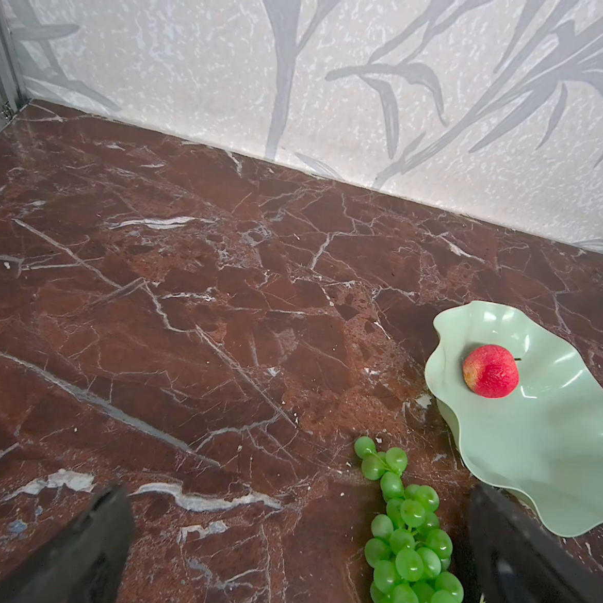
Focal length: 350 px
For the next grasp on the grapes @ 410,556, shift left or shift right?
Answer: right
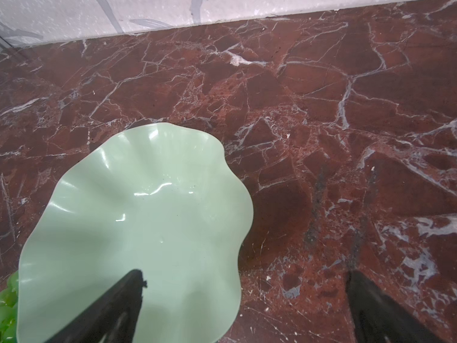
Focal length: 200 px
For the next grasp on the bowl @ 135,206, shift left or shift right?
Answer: left
